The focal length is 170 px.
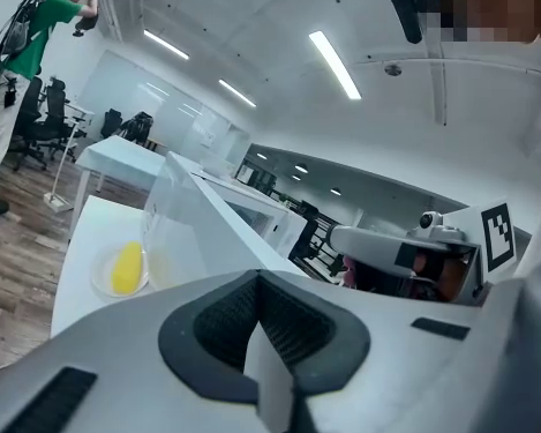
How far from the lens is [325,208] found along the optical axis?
17.003 feet

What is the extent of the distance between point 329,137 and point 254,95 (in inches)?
114.95

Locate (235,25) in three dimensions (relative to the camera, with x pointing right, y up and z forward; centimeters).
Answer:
(-66.8, 397.6, 231.5)

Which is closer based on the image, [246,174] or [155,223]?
[155,223]

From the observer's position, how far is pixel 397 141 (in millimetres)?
2682

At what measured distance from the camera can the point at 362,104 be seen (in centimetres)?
297.4

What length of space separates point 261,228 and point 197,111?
214.46 inches

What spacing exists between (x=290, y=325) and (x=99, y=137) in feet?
18.67

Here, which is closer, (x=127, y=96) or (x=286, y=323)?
(x=286, y=323)

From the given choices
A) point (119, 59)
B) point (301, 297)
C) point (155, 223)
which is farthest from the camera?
point (119, 59)

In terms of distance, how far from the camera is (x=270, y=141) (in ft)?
16.55

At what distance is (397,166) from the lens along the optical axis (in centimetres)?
272.0

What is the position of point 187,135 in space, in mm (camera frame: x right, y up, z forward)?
(-2501, 2382, 4509)

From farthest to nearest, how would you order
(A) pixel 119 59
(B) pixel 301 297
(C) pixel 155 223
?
(A) pixel 119 59, (C) pixel 155 223, (B) pixel 301 297

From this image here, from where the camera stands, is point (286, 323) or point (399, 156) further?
point (399, 156)

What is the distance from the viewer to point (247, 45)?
2.86m

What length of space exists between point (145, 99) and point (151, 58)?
1294 millimetres

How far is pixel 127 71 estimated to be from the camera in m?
2.76

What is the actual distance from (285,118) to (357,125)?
2278mm

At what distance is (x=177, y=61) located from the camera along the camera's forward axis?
3444 millimetres

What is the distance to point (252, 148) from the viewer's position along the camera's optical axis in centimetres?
582.6

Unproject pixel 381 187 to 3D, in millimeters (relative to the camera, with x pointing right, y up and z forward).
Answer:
(2977, 686, 4248)

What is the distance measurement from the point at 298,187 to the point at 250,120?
2.95 meters
